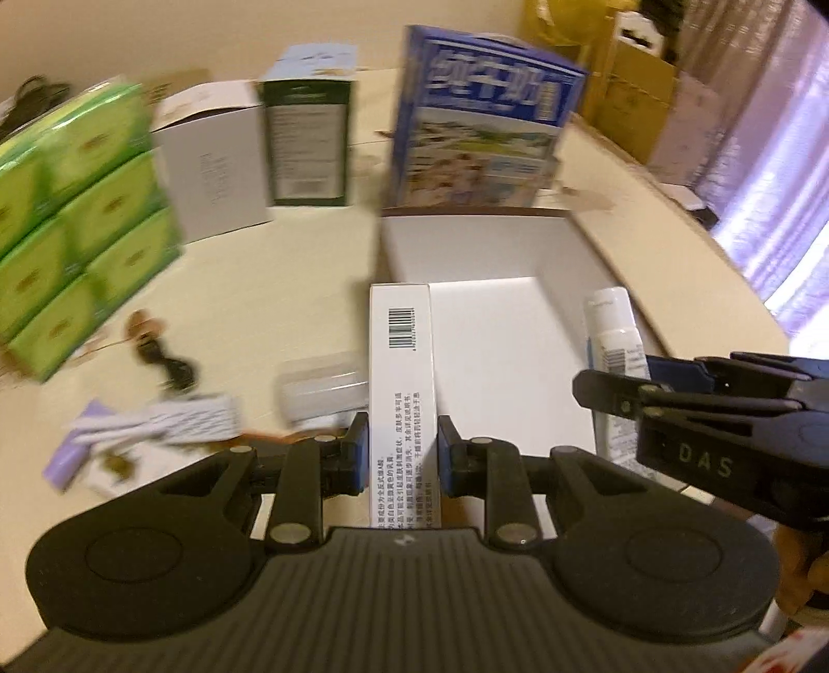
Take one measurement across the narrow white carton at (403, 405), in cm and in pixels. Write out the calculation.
True size ≈ 2.4 cm
Endpoints: (369, 406), (436, 405)
Size in pixels = √((436 − 369)² + (406 − 405)²) = 67 px
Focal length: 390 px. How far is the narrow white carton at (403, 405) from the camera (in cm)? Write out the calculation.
Distance = focal length × true size / size in pixels = 390 × 2.4 / 67 = 14.0 cm
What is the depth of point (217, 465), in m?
0.09
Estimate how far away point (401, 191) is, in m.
0.50
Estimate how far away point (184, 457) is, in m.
0.24
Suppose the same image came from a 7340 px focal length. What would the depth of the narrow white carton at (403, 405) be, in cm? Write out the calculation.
Distance = focal length × true size / size in pixels = 7340 × 2.4 / 67 = 262.9 cm
